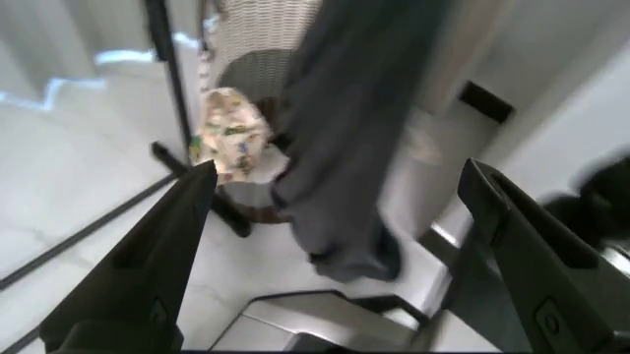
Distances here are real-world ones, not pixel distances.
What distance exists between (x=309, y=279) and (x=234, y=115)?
20.60 inches

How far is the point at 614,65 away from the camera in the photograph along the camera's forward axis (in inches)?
18.99

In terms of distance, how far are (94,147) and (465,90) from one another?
55.45 inches

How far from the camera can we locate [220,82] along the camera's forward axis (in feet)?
2.405

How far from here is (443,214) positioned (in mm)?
873

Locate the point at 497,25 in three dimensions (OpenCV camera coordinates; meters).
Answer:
(0.589, -0.498, 1.015)

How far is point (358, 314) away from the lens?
0.573 m

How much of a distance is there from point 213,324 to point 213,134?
50.3 cm

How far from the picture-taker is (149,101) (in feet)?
3.596

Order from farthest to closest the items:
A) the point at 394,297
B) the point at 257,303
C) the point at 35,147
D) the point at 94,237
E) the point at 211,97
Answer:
the point at 35,147, the point at 94,237, the point at 394,297, the point at 257,303, the point at 211,97

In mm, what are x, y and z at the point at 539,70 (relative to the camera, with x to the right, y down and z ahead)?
(812, -395, 1138)

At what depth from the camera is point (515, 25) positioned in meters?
1.120

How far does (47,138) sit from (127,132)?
0.213 meters

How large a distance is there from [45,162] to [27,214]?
6.60 inches

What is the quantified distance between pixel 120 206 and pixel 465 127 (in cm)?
126.3

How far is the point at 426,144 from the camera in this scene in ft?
3.979

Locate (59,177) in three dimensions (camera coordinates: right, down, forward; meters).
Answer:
(-0.708, -0.006, 0.877)

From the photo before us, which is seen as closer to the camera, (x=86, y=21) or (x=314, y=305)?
(x=314, y=305)

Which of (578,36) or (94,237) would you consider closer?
(94,237)

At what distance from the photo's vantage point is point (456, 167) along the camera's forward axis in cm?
115.8

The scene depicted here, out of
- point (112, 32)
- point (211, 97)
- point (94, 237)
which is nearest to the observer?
point (211, 97)

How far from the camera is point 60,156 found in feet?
2.990
